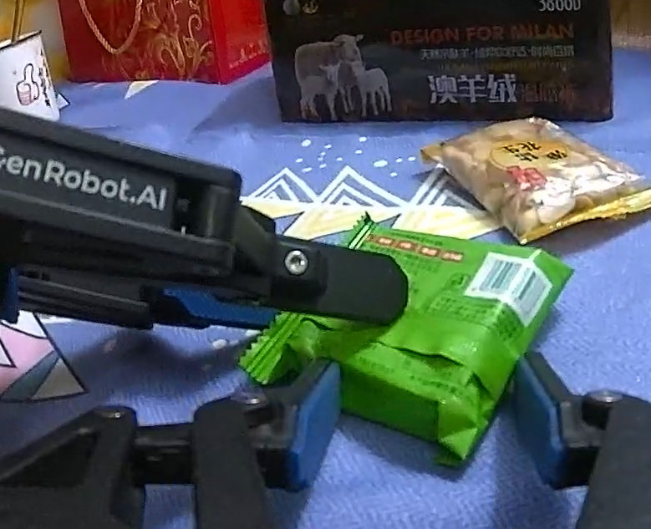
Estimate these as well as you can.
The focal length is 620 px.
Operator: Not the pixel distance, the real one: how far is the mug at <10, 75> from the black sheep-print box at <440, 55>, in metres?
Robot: They're about 0.356 m apart.
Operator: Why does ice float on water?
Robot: Ice is less dense than liquid water because water expands as it freezes.
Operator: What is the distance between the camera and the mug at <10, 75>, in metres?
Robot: Its depth is about 0.453 m.
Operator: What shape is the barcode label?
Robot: Roughly rectangular
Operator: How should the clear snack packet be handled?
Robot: Grip it gently so the wrapper doesn't burst and the contents aren't crushed.
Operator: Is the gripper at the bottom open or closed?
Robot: The gripper is open, with its jaws apart on either side of the green packet.
